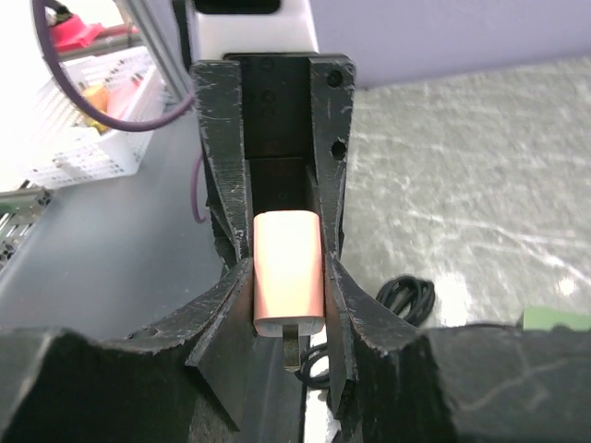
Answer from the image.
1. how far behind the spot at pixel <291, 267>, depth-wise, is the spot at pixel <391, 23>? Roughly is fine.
50 centimeters
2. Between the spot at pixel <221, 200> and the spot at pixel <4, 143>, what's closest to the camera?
The spot at pixel <221, 200>
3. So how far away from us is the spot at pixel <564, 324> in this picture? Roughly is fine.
32 centimeters
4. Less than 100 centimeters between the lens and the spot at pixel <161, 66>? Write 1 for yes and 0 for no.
1
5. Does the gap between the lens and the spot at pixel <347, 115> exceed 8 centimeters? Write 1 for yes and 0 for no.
1
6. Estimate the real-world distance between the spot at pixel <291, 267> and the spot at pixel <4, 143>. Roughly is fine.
80 centimeters
